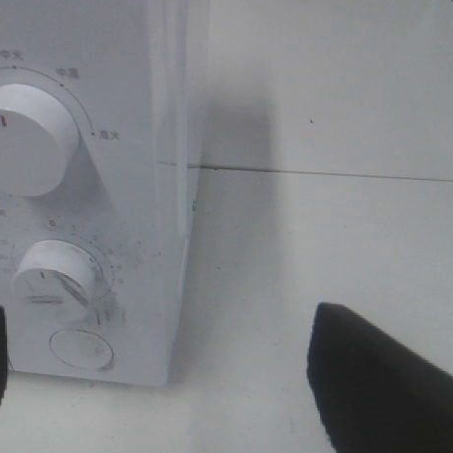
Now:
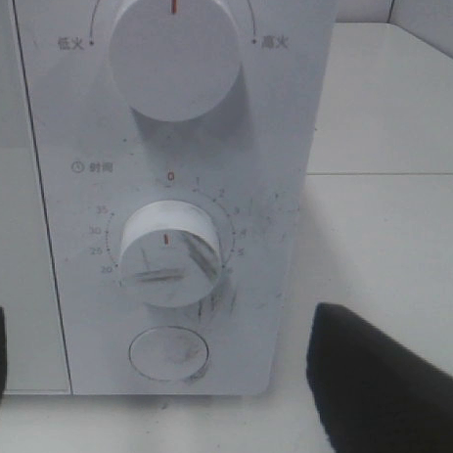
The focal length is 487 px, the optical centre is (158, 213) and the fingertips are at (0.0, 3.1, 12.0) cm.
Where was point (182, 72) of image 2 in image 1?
[22, 164]
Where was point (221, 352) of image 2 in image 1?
[123, 352]
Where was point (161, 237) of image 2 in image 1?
[38, 273]
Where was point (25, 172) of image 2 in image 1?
out of view
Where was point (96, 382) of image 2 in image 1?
[30, 363]
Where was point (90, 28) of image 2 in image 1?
out of view
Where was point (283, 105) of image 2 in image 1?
[127, 179]
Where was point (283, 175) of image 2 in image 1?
[141, 228]
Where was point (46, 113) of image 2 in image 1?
out of view
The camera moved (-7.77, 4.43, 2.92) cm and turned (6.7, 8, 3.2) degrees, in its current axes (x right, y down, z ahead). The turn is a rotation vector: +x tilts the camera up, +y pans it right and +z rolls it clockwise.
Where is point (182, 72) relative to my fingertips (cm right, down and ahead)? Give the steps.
Same point in image 1: (22, 164)
Lens distortion: small
With the camera's turn undone = (22, 164) rotated by (-6.7, -8, -3.2) degrees = (-55, 230)
Disparity in x = -55 - 182 = -237 px
Pixels from centre = -55 - 158 = -213 px
Depth = (focal length × move right - pixels from centre × move ahead) / disparity = (487 × (-7.77) - (-213) × 2.92) / (-237) = (-3783.99 - (-621.96)) / (-237) = -3162.03 / (-237) = 13.3 cm
Right of the camera = (x - centre x) × depth / focal length = (182 - 158) × 13.3 / 487 = 0.7 cm
Down from the camera = (y - centre y) × depth / focal length = (72 - 213) × 13.3 / 487 = -3.9 cm
From the fingertips = (right, down, depth) - fingertips = (0.7, -3.9, 13.3) - (0.0, 3.1, 12.0) = (0.7, -7.0, 1.3) cm
Between the fingers? no
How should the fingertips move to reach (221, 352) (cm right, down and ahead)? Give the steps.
Same point in image 1: (123, 352)
Lens distortion: small
With the camera's turn undone = (123, 352) rotated by (-6.7, -8, -3.2) degrees = (61, 423)
Disparity in x = 61 - 221 = -160 px
Pixels from centre = 61 - 158 = -97 px
Depth = (focal length × move right - pixels from centre × move ahead) / disparity = (487 × (-7.77) - (-97) × 2.92) / (-160) = (-3783.99 - (-283.24)) / (-160) = -3500.75 / (-160) = 21.9 cm
Right of the camera = (x - centre x) × depth / focal length = (221 - 158) × 21.9 / 487 = 2.8 cm
Down from the camera = (y - centre y) × depth / focal length = (352 - 213) × 21.9 / 487 = 6.3 cm
From the fingertips = (right, down, depth) - fingertips = (2.8, 6.3, 21.9) - (0.0, 3.1, 12.0) = (2.8, 3.2, 9.9) cm
Between the fingers? no
